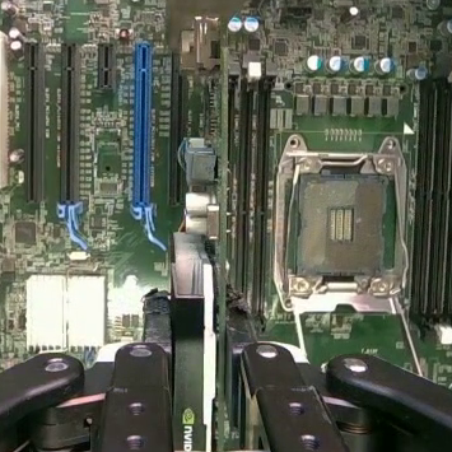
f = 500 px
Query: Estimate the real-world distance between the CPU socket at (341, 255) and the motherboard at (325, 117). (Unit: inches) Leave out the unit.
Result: 3.2
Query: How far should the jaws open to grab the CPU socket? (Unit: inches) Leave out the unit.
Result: 3.0
